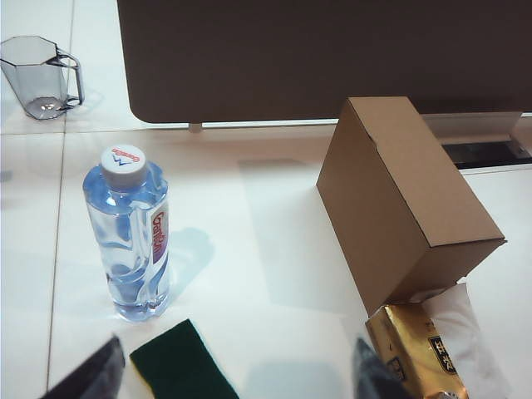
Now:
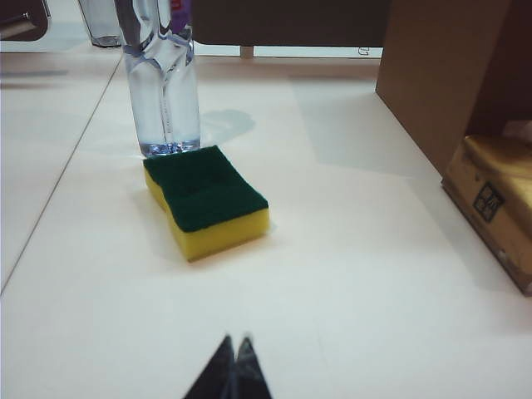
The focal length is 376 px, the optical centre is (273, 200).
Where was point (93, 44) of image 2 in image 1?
[26, 115]
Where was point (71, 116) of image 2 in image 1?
[35, 259]
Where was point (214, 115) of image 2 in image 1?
[175, 240]
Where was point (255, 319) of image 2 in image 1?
out of view
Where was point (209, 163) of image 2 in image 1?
[184, 345]
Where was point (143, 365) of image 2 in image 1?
out of view
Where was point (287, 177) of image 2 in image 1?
[247, 329]
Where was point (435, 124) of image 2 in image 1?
[364, 269]
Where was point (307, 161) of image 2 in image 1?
[262, 303]
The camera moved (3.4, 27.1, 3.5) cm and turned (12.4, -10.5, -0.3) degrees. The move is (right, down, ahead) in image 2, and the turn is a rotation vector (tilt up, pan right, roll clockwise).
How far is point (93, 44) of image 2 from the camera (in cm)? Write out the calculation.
Match in image 1: (26, 115)
Lens distortion: small
Without the rotation = (26, 115) rotated by (-12.4, 10.5, 0.3) degrees = (120, 201)
Parallax in y = 201 - 44 = 157 px
Pixels from centre = 201 - 200 = 1 px
Depth = (focal length * move down - pixels from centre * move ahead) / parallax = (376 * 27.1 - 1 * 3.5) / 157 = (10189.6 - 3.5) / 157 = 10186.1 / 157 = 64.9 cm
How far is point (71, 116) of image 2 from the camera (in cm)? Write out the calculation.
Match in image 1: (35, 259)
Lens distortion: small
Without the rotation = (35, 259) rotated by (-12.4, 10.5, 0.3) degrees = (112, 336)
Parallax in y = 336 - 116 = 220 px
Pixels from centre = 336 - 200 = 136 px
Depth = (focal length * move down - pixels from centre * move ahead) / parallax = (376 * 27.1 - 136 * 3.5) / 220 = (10189.6 - 476) / 220 = 9713.6 / 220 = 44.2 cm
